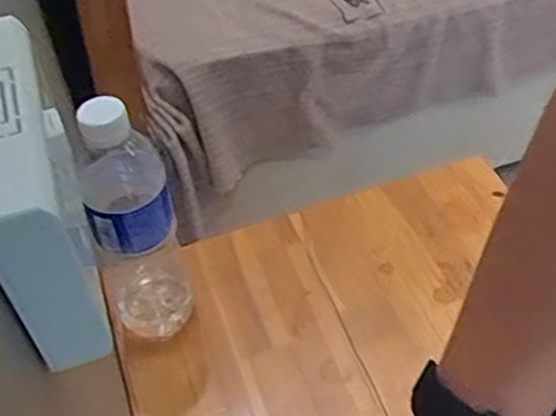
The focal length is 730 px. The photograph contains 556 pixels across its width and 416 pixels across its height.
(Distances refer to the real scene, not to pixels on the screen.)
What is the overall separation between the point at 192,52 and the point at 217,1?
0.120 metres

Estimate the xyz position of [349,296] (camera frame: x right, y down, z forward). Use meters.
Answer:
(0.064, 0.080, 0.655)

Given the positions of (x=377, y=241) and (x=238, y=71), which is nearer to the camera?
(x=377, y=241)

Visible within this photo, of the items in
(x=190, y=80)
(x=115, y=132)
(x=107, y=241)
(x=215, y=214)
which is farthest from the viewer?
(x=215, y=214)

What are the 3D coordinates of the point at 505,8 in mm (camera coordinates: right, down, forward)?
(360, -315, 1138)

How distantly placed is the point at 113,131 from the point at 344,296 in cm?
27.4

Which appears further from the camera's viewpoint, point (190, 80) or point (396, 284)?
point (190, 80)

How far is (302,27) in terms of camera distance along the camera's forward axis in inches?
43.20

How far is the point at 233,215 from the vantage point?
4.135 ft

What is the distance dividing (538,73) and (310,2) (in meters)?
0.444

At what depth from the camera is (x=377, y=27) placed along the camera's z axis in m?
1.104

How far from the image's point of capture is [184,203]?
1.190 metres

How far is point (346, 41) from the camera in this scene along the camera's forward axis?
3.603 ft

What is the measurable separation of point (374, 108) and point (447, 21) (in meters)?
0.179

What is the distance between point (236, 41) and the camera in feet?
3.535

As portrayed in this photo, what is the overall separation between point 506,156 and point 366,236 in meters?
0.791

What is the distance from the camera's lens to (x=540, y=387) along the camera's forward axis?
0.341 meters

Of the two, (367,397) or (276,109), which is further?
(276,109)

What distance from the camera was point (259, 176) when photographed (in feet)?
4.017

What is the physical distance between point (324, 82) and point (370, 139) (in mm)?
185

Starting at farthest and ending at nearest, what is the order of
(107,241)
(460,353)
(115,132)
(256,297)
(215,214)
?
(215,214) → (256,297) → (107,241) → (115,132) → (460,353)

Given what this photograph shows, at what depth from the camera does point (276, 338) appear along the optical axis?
62.8 cm

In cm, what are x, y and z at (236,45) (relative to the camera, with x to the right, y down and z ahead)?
(-6.1, -23.8, 106.5)
